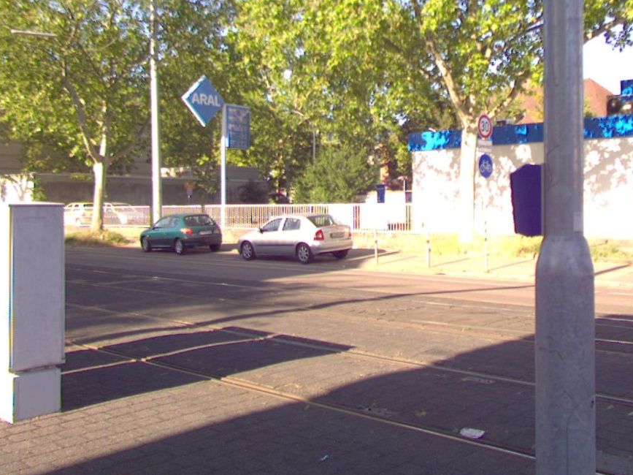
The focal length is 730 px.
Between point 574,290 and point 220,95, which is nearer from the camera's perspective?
point 574,290

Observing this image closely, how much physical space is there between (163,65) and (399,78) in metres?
12.2

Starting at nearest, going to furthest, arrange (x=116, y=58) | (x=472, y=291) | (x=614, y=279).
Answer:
(x=472, y=291), (x=614, y=279), (x=116, y=58)

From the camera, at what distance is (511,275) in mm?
16832

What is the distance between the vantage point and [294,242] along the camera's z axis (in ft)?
71.0

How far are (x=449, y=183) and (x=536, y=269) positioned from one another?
1041 centimetres

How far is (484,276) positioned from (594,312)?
7.89m

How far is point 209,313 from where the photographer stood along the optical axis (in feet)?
31.5

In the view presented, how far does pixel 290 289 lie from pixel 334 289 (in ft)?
2.42

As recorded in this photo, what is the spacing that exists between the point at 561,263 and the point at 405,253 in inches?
208

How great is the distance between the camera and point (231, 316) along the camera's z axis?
30.8ft

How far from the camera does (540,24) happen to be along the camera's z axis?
5.92ft

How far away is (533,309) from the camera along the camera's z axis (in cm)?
962

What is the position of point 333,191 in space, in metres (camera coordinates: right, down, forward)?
(0.82, -2.01, 32.70)

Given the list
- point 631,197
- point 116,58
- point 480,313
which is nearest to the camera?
point 480,313

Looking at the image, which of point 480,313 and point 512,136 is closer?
point 480,313

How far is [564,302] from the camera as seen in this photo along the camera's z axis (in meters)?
10.9

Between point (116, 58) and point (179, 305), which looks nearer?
point (179, 305)

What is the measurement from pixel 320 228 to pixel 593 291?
9477 mm

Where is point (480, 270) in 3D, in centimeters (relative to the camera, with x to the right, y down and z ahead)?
(413, 79, 1799)

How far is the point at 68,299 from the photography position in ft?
17.2

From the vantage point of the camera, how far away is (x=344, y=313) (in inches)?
374

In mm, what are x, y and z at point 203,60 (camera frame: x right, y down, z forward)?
(-5412, -8328, 35306)
